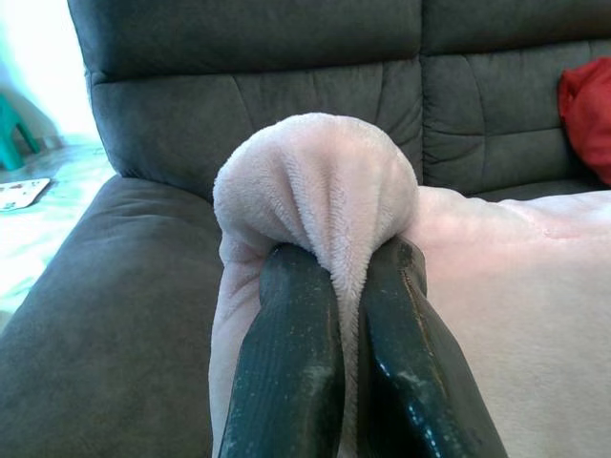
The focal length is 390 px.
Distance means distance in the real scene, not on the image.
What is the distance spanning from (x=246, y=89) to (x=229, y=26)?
0.112m

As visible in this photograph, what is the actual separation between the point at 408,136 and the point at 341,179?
845 millimetres

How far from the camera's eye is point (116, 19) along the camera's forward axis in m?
0.671

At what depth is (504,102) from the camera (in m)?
0.886

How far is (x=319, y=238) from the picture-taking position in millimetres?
73

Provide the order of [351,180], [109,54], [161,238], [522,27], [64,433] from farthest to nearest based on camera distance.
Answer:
[522,27] → [109,54] → [161,238] → [64,433] → [351,180]

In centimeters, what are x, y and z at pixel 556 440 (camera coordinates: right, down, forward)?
(5.2, 4.4, 7.9)

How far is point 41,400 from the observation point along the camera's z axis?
330 millimetres

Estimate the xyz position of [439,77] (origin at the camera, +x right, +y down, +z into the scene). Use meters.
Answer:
(0.299, -0.334, 0.866)

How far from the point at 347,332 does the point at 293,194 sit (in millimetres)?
29

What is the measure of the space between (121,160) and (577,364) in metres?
0.794

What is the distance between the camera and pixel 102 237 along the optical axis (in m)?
0.563

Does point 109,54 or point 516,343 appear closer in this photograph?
point 516,343

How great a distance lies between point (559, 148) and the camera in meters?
0.917

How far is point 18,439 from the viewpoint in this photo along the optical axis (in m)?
0.307

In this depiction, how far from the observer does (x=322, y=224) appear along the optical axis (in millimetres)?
73

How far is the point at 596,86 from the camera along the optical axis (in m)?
0.875

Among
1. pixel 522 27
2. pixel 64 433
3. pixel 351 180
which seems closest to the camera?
pixel 351 180

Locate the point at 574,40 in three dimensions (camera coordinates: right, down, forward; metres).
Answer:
(0.633, -0.438, 0.908)

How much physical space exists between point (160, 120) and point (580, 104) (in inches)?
36.23

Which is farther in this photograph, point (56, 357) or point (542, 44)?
point (542, 44)

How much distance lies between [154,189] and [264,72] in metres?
0.314

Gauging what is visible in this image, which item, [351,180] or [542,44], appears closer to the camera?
[351,180]
